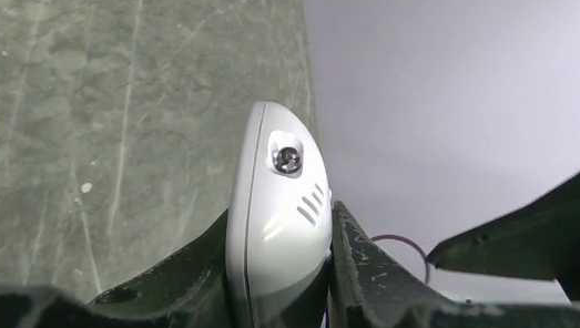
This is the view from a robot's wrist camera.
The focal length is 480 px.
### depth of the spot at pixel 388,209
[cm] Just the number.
77

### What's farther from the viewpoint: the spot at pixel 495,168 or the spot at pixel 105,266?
spot at pixel 495,168

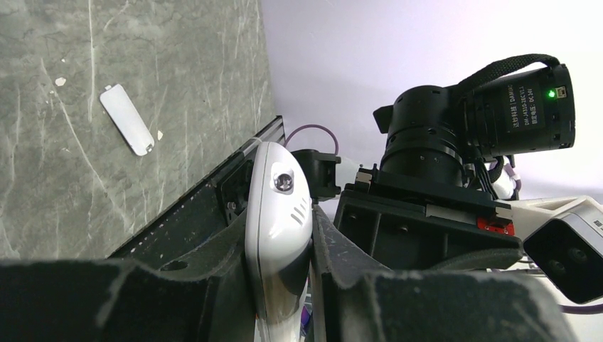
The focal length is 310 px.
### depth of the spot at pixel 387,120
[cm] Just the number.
27

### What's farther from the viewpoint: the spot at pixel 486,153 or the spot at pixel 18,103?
spot at pixel 486,153

